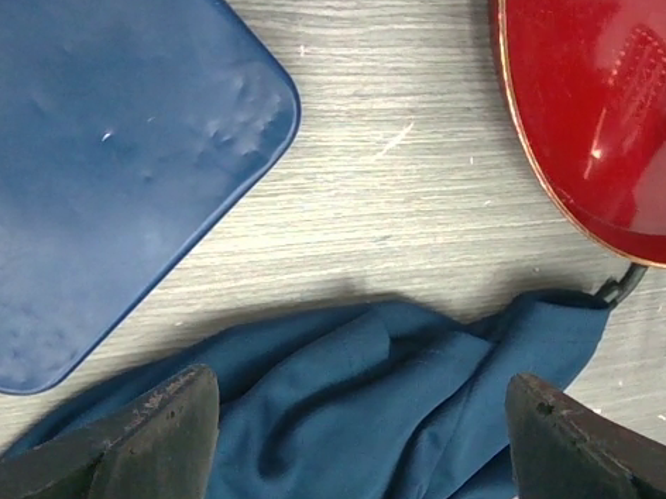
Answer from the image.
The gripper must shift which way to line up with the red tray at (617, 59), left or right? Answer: Right
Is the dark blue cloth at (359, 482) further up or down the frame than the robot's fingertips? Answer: Down
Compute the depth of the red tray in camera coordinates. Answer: 28.8 cm
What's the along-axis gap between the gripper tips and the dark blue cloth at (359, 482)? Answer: 4.5 cm
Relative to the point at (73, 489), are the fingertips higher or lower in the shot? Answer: Higher
